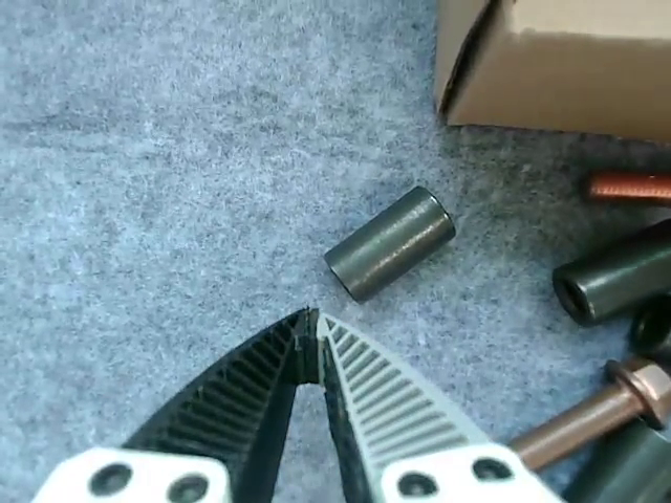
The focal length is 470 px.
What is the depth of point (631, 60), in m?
0.084
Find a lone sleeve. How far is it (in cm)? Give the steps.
Pixel: (391, 244)
Opposite edges: (340, 281), (441, 206)
Size in the image = sqrt((441 - 340)^2 + (281 - 206)^2) = 126 px
Real size ≈ 3.3 cm
Depth = focal length * real size / size in the image = 470 * 3.3 / 126 = 12.3 cm
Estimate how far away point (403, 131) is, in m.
0.140
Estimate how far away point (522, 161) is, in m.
0.137
